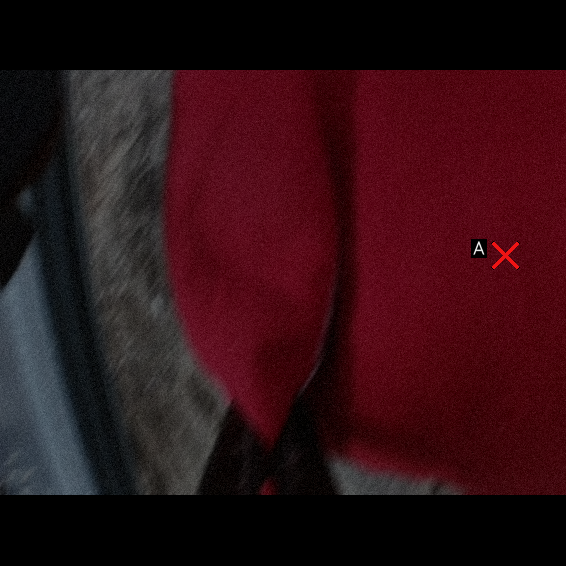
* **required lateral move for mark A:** Right.
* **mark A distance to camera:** 6 cm.
